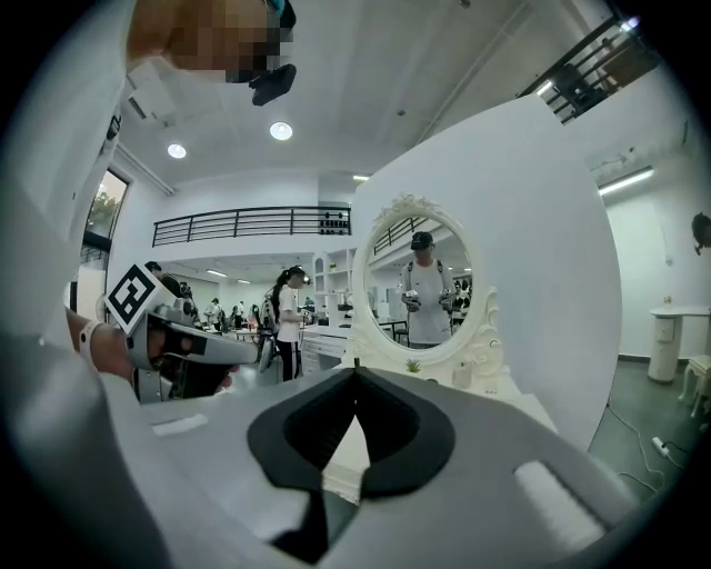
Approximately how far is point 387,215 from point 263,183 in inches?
185.53

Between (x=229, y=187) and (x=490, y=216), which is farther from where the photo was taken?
(x=229, y=187)

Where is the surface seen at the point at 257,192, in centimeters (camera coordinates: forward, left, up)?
(373.9, 258.0, 239.6)

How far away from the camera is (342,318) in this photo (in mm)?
2492

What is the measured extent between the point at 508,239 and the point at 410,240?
1.439ft

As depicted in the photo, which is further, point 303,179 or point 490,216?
point 303,179

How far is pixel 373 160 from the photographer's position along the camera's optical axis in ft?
13.710

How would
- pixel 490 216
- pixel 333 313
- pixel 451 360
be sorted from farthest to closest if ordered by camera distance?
pixel 333 313
pixel 490 216
pixel 451 360

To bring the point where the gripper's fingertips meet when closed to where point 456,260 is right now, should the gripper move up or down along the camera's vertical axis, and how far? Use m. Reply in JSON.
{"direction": "up", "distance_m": 0.144}

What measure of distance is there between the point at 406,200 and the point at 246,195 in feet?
15.547

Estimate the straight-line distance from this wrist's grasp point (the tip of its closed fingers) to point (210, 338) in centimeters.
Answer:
14.3

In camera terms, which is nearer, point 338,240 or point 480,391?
point 480,391

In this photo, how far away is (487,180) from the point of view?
0.638 meters

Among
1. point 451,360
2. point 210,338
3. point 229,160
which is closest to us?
point 210,338

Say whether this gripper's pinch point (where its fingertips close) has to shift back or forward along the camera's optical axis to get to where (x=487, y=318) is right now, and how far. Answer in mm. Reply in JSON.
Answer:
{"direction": "forward", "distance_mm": 384}

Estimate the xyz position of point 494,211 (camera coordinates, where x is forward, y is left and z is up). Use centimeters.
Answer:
(61.6, -65.3, 33.7)

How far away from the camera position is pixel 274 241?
3767mm

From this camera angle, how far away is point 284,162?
3.753 m

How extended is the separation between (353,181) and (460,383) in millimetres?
5358

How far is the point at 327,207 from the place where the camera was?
417.4cm

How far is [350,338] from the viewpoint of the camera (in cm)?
76.7

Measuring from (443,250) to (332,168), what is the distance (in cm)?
478.8

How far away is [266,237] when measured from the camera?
372.6 centimetres

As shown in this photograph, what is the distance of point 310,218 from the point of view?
4.085 metres

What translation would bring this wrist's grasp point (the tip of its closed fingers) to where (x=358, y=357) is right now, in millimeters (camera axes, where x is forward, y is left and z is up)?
(568, -20, -257)

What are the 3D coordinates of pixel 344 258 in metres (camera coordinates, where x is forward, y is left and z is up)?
(2.302, 0.143, 0.352)

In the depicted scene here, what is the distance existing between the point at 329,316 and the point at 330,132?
4.487 m
